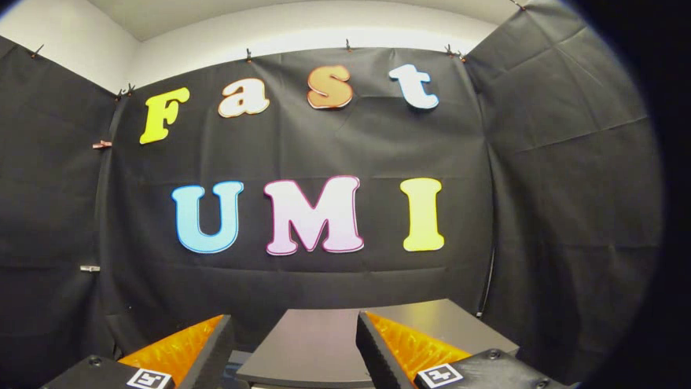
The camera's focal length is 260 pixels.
<question>Compute the depth of the flat dark grey lid at (312,345) in camera coordinates. Report lengths in centimetres.</question>
<answer>The flat dark grey lid at (312,345) sits about 35.6 centimetres away.</answer>
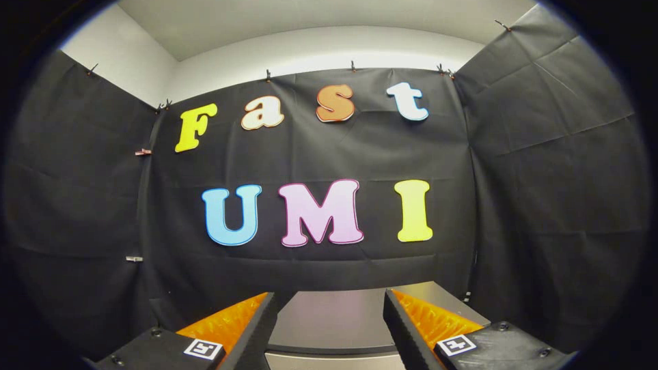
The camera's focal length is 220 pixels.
<question>Compute the depth of the spot at (404,81) in camera coordinates. Report lengths in centimetres.</question>
<answer>The spot at (404,81) sits about 109.1 centimetres away.</answer>
